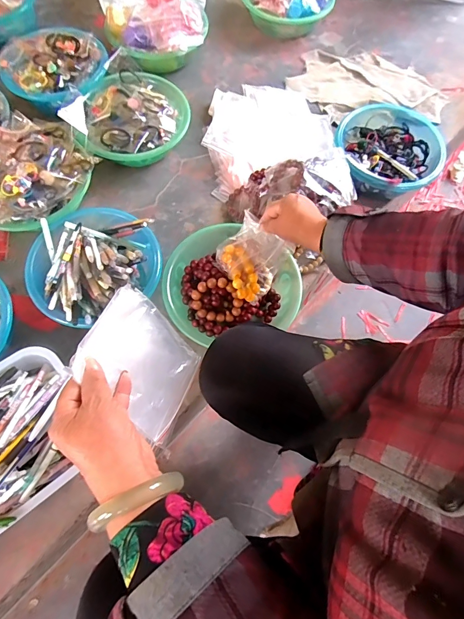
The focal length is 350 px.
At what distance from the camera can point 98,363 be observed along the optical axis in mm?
330

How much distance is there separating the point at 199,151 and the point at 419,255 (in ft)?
1.943

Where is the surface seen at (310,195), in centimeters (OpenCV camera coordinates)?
(13.8, -19.8, 62.6)

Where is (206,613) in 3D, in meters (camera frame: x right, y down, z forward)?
(-0.016, 0.195, 0.218)

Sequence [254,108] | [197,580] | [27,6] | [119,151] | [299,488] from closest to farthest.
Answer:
[197,580]
[299,488]
[119,151]
[254,108]
[27,6]

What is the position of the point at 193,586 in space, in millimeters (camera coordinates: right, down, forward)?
(-25, 182, 225)

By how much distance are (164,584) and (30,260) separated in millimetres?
548

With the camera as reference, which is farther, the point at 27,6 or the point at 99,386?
the point at 27,6

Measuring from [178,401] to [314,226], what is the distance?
11.61 inches

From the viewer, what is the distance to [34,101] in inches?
30.73

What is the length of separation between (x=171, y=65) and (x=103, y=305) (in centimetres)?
65.5

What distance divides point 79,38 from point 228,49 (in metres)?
0.376

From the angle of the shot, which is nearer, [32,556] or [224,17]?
[32,556]

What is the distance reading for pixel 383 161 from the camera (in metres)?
0.761

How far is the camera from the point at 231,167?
2.534 ft

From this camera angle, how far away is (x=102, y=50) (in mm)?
802

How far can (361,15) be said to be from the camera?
1.033 meters

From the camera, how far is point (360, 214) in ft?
1.447

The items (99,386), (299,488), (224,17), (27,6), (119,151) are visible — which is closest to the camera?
(99,386)

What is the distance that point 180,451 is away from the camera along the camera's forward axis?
2.416 ft

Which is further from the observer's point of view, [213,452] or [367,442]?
[213,452]

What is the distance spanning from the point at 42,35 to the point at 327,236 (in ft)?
2.733

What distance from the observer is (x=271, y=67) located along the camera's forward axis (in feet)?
3.045
